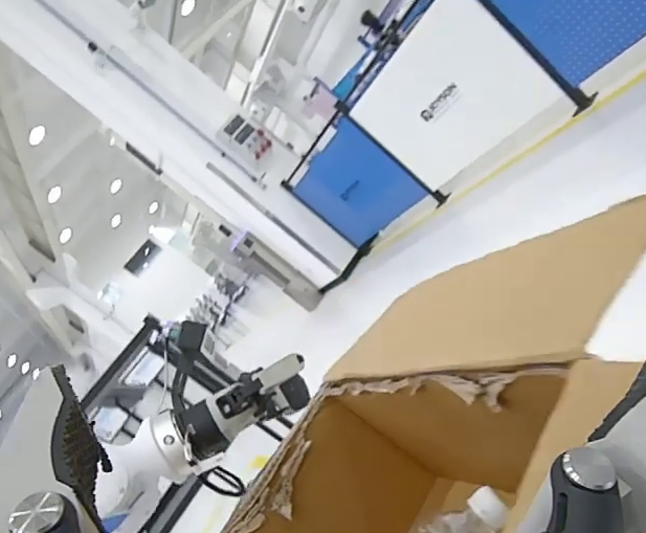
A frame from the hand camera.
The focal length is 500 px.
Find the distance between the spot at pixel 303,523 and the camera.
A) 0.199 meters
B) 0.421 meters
B

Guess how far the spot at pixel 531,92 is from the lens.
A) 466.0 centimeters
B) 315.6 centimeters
B

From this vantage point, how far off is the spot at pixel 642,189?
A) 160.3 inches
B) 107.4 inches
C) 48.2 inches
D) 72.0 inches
D

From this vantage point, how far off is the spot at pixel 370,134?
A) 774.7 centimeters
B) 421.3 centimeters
B

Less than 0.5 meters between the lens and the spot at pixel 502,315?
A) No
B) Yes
B

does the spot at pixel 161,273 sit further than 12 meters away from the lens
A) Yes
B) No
B

